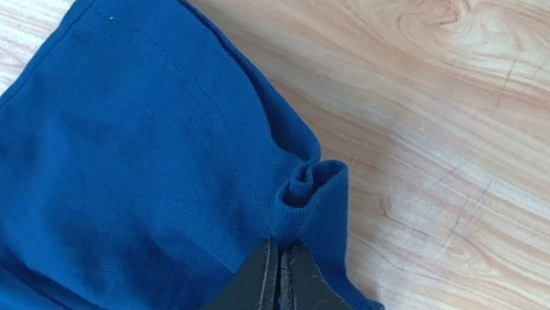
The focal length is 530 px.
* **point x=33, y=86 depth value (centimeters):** 20.7
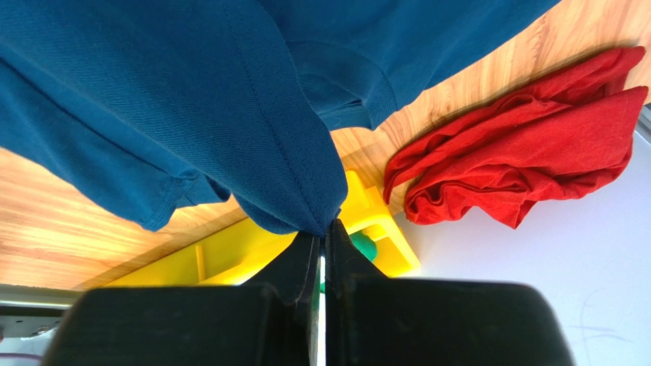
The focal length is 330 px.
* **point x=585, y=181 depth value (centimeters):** 34.5
